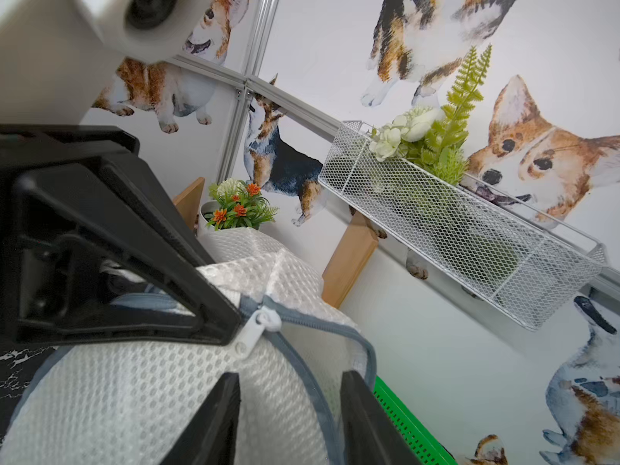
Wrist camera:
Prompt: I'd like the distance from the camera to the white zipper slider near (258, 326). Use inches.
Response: roughly 4.1 in

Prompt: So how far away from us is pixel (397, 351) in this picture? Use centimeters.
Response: roughly 60.7 cm

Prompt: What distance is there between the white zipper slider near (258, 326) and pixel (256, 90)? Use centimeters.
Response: roughly 72.2 cm

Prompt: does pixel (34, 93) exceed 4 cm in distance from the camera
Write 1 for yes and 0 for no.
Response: 1

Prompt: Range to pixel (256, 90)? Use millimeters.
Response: roughly 698 mm

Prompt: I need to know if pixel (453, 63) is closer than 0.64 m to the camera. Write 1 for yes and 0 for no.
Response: 1

